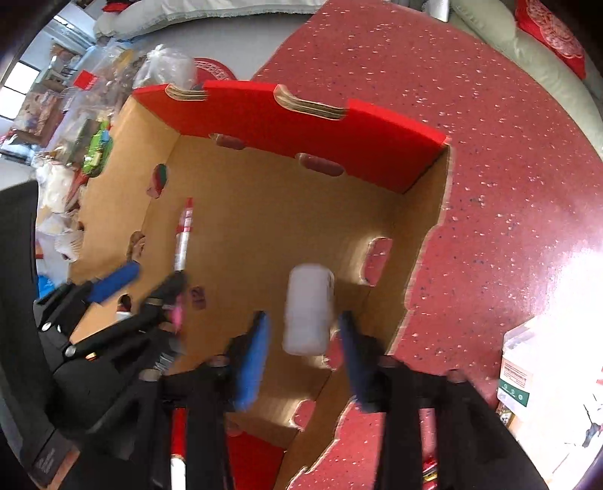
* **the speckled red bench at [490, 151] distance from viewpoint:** 154 millimeters
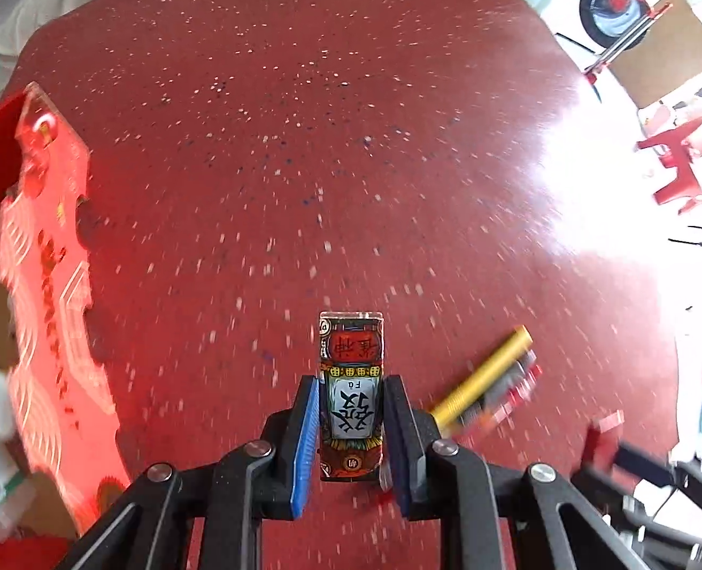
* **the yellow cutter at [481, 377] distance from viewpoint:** 209 millimeters
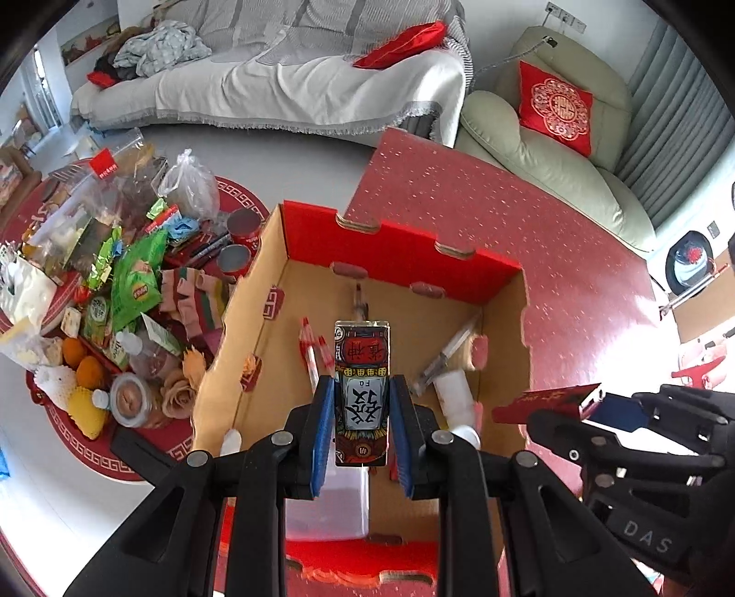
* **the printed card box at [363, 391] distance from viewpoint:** 111 millimeters
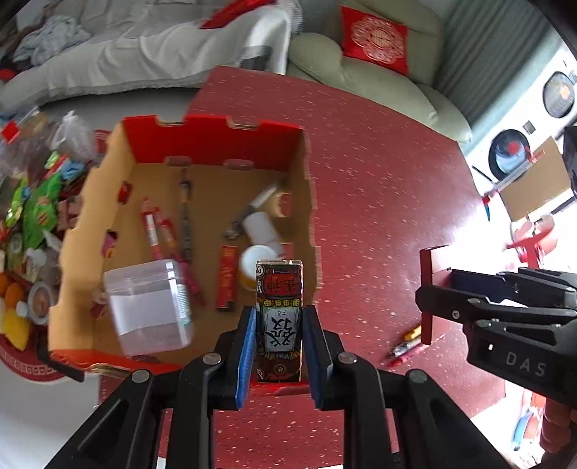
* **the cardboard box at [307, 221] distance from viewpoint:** 250 millimeters
